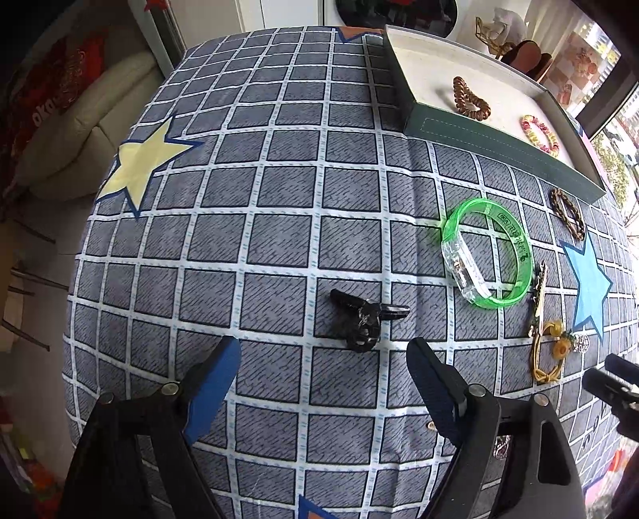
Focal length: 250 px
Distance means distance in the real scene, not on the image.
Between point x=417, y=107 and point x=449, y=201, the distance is 7 cm.
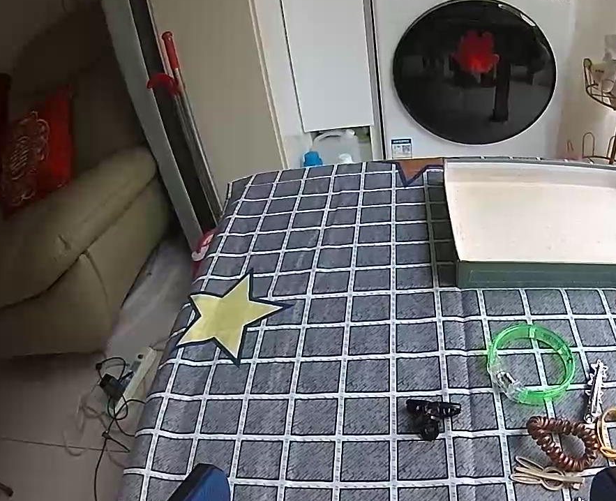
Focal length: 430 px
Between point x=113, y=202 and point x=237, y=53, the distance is 48 cm.
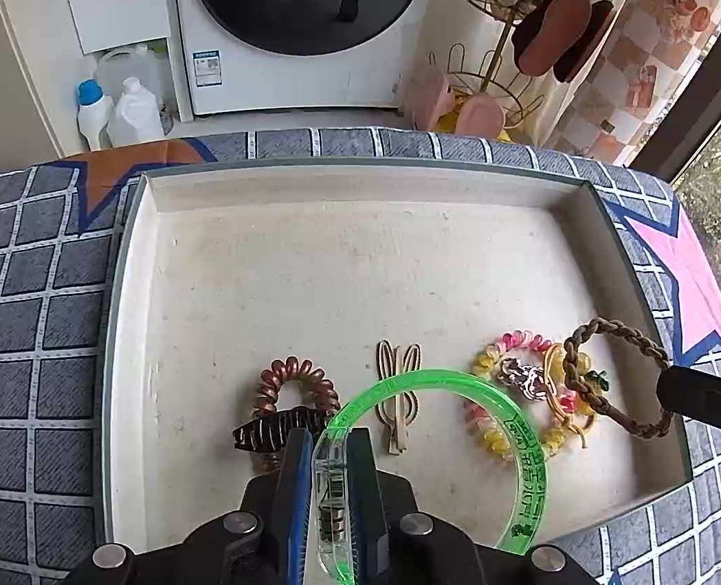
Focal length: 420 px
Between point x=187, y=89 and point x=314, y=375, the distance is 108 cm.
